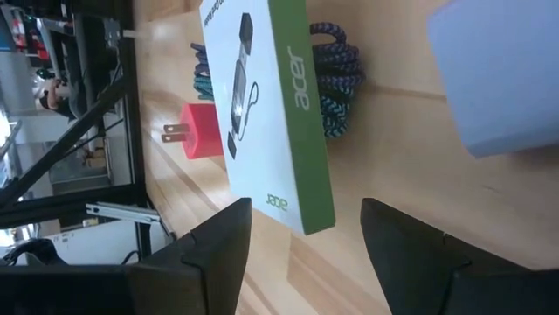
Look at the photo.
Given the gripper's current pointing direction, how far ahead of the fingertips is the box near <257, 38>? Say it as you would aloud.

Two centimetres

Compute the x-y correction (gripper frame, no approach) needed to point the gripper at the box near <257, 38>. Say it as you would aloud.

Two centimetres to the left, six centimetres up

